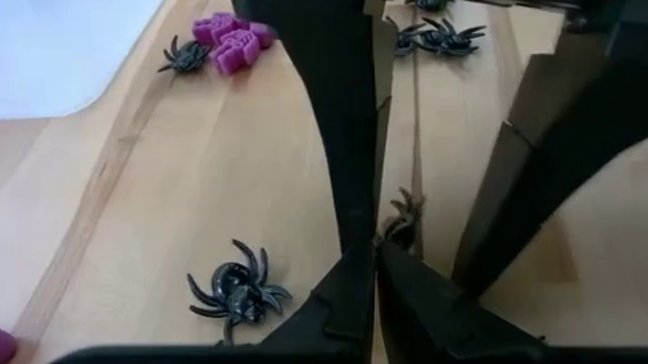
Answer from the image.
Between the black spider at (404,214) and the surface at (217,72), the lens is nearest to the black spider at (404,214).
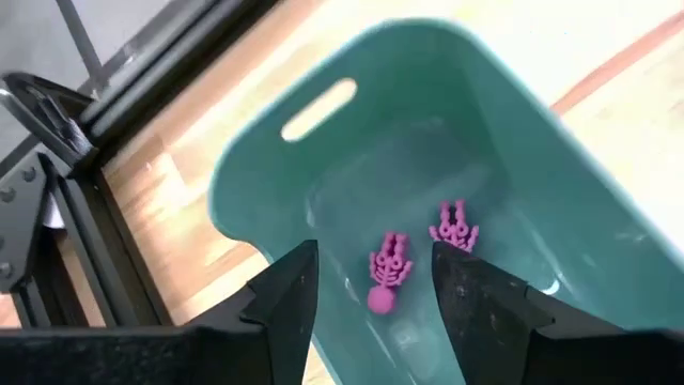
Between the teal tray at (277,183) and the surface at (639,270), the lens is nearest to the surface at (639,270).
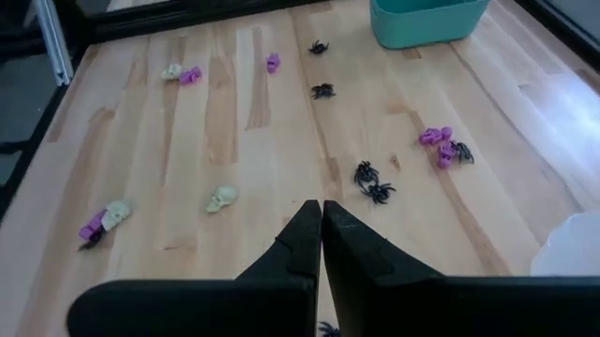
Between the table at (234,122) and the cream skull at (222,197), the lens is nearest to the cream skull.
